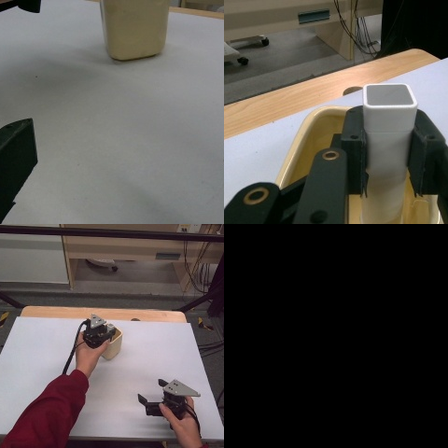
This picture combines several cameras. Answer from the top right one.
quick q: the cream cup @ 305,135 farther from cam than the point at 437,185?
yes
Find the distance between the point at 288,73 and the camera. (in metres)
The camera is 1.561 metres from the point at 288,73.
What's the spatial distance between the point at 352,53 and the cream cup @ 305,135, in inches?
Around 63.1 inches.
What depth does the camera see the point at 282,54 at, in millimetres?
Depth: 1774 millimetres.
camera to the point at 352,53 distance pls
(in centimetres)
Its depth is about 164.6 centimetres.
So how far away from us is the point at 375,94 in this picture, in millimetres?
92 millimetres, roughly.
